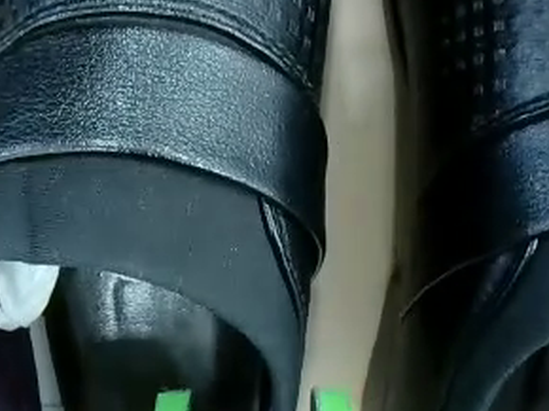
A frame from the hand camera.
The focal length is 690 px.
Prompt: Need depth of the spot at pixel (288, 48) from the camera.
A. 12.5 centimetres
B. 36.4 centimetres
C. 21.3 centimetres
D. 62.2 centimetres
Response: A.

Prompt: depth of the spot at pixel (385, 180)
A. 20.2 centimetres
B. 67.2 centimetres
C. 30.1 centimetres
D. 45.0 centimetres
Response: A.

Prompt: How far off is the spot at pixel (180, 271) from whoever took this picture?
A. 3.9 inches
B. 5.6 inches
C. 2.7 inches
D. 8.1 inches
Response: A.

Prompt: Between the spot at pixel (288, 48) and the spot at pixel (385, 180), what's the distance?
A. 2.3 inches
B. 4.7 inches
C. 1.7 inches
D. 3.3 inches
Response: D.

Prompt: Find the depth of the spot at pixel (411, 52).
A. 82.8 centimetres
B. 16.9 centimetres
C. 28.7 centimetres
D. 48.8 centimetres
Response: B.

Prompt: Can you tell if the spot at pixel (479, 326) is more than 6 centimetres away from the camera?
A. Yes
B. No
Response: A.

